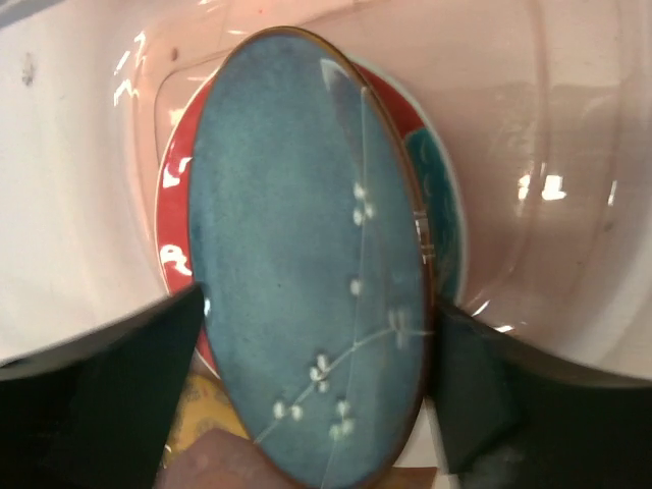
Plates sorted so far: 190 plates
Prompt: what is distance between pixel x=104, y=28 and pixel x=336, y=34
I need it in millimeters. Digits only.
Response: 230

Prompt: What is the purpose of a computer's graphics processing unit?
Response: It rapidly performs the parallel calculations needed to render images and video.

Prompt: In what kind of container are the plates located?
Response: A translucent plastic bin

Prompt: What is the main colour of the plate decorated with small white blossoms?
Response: Greyish blue

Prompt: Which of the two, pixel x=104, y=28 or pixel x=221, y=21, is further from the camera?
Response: pixel x=104, y=28

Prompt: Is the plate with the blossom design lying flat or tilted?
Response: The plate is tilted at an angle.

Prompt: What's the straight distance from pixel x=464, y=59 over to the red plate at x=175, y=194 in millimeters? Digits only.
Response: 176

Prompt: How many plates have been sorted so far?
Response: 190 plates

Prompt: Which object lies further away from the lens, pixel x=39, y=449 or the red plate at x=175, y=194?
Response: red plate at x=175, y=194

